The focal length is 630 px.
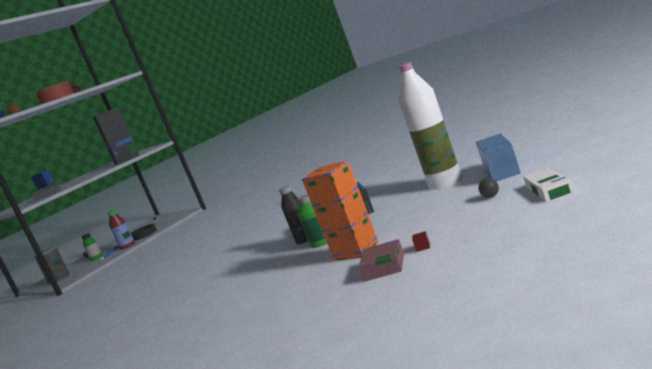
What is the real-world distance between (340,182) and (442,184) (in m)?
0.369

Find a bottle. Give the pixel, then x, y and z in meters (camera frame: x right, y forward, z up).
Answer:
(427,131), at (0.243, 1.514, 0.128)

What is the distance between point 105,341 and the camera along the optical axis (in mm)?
1393

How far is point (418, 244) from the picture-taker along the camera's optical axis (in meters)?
1.213

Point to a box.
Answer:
(340, 211)

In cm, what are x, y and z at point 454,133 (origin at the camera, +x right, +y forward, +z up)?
(42.0, 208.0, 16.8)

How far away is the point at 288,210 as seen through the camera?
1525mm

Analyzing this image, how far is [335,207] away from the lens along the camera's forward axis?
1.283 metres

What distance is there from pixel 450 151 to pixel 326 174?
0.415m

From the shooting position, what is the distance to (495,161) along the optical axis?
1433mm

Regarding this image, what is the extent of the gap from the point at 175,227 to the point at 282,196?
35.37 inches

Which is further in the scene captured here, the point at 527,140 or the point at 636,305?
the point at 527,140

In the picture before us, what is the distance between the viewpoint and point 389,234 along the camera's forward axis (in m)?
1.372

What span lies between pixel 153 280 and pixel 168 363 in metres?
0.609

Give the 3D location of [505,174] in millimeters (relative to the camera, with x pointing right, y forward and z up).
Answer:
(407, 1440, 22)

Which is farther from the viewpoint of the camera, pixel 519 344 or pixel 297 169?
pixel 297 169

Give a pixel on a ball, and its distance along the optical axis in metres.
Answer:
(488,187), 1.333 metres

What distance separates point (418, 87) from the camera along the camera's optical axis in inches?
59.13

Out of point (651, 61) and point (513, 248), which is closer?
point (513, 248)

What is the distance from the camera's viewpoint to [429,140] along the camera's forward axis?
4.987 ft
